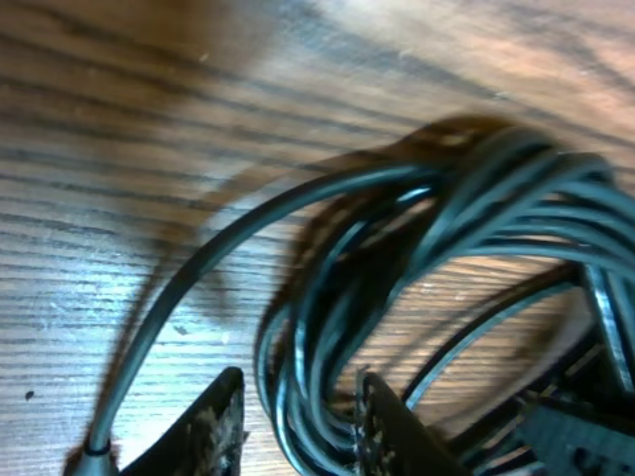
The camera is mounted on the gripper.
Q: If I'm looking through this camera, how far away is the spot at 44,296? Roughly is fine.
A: Roughly 86 millimetres.
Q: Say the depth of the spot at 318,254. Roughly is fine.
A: Roughly 97 millimetres.
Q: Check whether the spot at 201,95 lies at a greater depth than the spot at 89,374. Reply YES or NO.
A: NO.
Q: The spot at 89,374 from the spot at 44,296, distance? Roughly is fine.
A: Roughly 26 millimetres.
